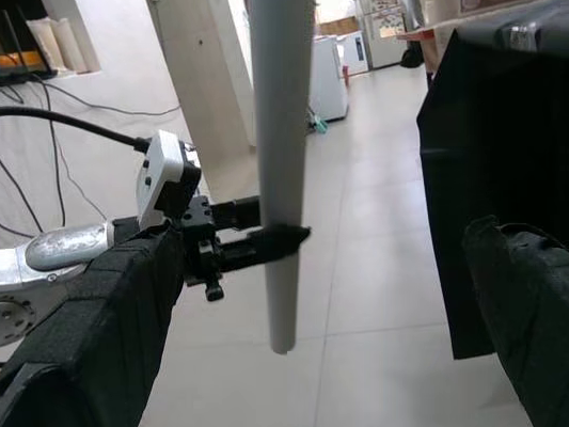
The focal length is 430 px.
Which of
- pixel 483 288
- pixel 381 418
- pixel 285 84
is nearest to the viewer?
pixel 483 288

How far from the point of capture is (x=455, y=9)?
923mm

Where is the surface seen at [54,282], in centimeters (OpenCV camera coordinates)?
(-16.6, 5.0, 31.9)

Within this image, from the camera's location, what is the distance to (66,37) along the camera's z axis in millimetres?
1347

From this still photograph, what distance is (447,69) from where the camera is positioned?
1.927 ft

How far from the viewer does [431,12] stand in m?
0.968

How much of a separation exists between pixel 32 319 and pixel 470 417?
81.6 cm

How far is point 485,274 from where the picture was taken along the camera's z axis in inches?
3.65

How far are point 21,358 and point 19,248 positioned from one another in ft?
1.018

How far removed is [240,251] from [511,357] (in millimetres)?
229

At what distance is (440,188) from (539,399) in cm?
62.6

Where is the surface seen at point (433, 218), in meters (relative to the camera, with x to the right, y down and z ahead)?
(0.239, 0.007, 0.692)

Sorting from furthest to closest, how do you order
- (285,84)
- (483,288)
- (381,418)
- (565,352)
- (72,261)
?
(381,418)
(72,261)
(285,84)
(483,288)
(565,352)

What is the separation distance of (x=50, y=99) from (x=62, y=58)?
0.787ft

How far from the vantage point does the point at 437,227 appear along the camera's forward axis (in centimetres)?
69.6

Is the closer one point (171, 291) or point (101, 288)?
point (101, 288)

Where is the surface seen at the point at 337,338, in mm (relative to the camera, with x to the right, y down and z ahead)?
(134, 313, 1104)

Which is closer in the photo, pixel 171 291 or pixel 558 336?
pixel 558 336

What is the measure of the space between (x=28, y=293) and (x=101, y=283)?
28.5cm

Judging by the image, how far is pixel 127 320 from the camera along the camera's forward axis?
0.074 metres

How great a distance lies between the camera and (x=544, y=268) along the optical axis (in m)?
0.075

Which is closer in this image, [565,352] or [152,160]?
[565,352]

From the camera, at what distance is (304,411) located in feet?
3.081
